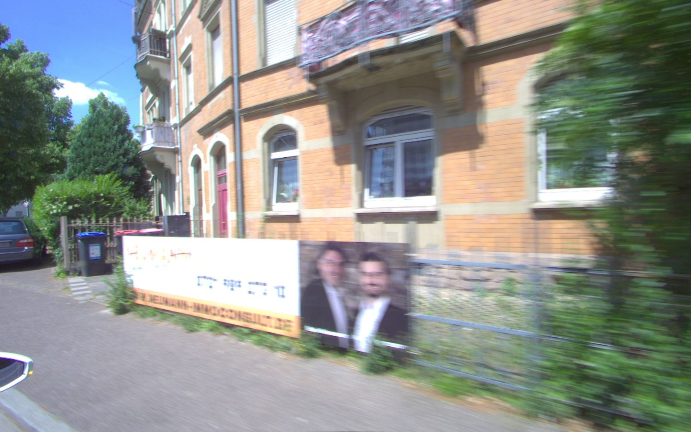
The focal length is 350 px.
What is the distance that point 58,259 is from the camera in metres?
10.7

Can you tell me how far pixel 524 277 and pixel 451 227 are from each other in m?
1.41

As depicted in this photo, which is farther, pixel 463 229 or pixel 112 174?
pixel 112 174

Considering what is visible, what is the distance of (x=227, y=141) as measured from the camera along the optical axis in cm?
965

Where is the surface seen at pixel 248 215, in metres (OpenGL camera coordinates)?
(-2.56, 0.19, -9.25)

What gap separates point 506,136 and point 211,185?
332 inches

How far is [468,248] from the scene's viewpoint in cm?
620

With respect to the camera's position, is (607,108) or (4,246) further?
(4,246)

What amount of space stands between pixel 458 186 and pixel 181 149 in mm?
11310

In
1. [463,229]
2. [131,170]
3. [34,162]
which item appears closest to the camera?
[463,229]

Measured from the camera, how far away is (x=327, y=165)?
7780 millimetres

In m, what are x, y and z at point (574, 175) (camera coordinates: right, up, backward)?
(1.31, 0.26, -2.03)

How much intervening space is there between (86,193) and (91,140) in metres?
5.29

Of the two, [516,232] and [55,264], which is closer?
[516,232]

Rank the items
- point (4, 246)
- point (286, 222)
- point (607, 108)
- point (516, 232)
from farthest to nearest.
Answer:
point (4, 246), point (286, 222), point (516, 232), point (607, 108)

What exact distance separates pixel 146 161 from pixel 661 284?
17389 millimetres

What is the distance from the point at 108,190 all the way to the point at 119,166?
397cm

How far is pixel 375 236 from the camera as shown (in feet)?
23.7

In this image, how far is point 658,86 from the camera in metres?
1.95

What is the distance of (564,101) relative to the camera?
7.44 ft

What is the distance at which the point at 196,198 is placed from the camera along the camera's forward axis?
12826mm

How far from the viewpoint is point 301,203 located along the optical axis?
823cm

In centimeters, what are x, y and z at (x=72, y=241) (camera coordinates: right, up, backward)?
(-849, -56, -1099)
